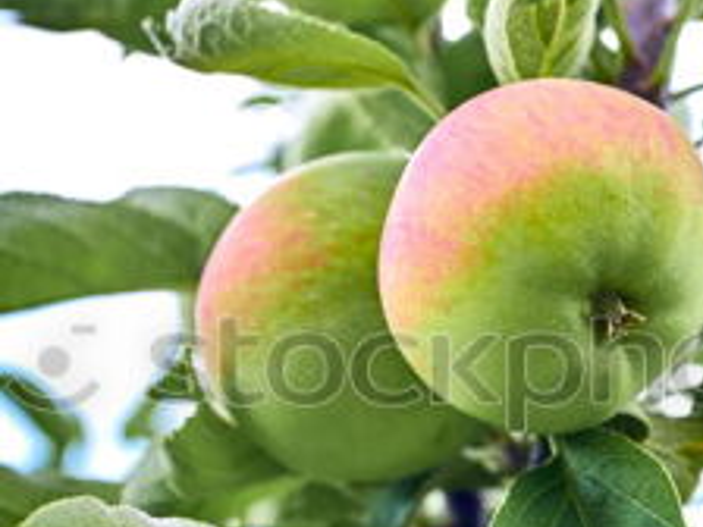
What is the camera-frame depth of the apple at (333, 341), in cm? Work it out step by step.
Edge pixels: (306, 163), (389, 482)
True size across the view ≈ 7.0 cm
Size in the image = √((389 − 306)² + (482 − 163)²) = 330 px
Focal length ≈ 2560 px
Depth = focal length × true size ÷ size in the image = 2560 × 7.0 ÷ 330 = 54.3 cm
